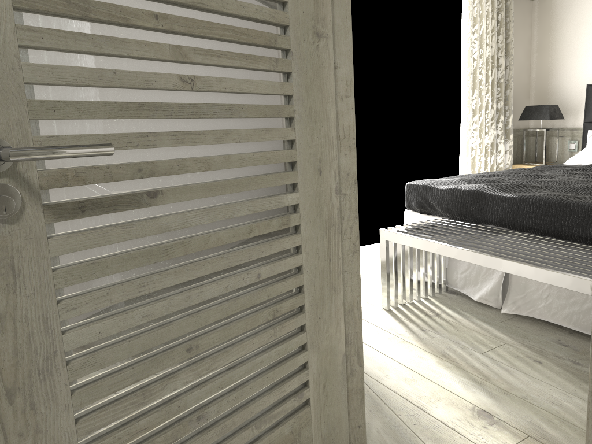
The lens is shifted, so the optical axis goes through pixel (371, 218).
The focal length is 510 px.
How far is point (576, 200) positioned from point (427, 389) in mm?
1423

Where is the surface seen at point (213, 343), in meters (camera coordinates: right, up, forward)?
(-0.42, -0.33, 1.33)

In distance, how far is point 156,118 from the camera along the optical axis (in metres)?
1.17

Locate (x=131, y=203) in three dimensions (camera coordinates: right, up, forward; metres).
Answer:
(-0.53, 0.03, 1.11)

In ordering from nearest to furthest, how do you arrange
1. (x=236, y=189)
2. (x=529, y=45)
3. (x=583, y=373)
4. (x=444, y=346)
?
(x=236, y=189)
(x=583, y=373)
(x=444, y=346)
(x=529, y=45)

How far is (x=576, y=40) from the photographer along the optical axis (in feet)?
19.1

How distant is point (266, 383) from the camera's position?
1507 millimetres

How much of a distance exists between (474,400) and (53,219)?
6.28ft

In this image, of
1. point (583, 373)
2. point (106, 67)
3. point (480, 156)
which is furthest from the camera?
point (480, 156)

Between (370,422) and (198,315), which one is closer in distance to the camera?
(198,315)

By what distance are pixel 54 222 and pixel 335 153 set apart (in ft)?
2.96

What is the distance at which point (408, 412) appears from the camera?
2231mm

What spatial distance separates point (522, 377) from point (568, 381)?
0.69ft

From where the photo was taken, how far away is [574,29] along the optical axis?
19.1ft

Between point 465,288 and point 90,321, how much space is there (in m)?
2.89

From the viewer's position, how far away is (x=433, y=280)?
3694 millimetres

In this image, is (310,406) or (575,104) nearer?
(310,406)

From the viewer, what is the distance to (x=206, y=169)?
1.27 metres

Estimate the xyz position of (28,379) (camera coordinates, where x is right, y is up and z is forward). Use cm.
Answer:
(-65, -31, 96)

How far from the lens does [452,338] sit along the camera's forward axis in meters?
2.98

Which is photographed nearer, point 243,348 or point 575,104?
point 243,348

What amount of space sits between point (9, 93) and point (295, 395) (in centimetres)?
116

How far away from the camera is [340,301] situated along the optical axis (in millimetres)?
1792
